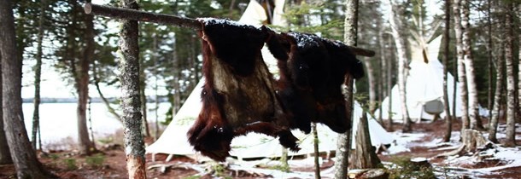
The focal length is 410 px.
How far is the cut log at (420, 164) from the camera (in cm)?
713.9
